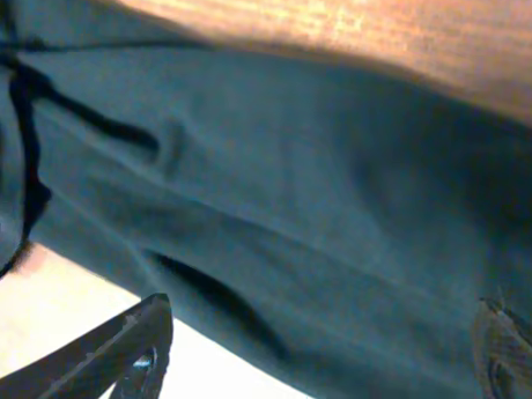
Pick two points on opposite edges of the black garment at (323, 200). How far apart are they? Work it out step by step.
True size ≈ 15.8 cm
Endpoints: (275, 376), (359, 71)
Size in pixels = √((359 − 275)² + (376 − 71)²) = 316 px
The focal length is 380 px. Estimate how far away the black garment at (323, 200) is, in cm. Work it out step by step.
Distance from the camera = focal length × true size ÷ size in pixels = 380 × 15.8 ÷ 316 = 19.0 cm
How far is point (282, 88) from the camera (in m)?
0.18
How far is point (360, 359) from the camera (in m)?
0.18
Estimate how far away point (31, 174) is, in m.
0.23
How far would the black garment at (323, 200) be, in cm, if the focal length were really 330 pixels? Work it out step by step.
Distance from the camera = focal length × true size ÷ size in pixels = 330 × 15.8 ÷ 316 = 16.5 cm
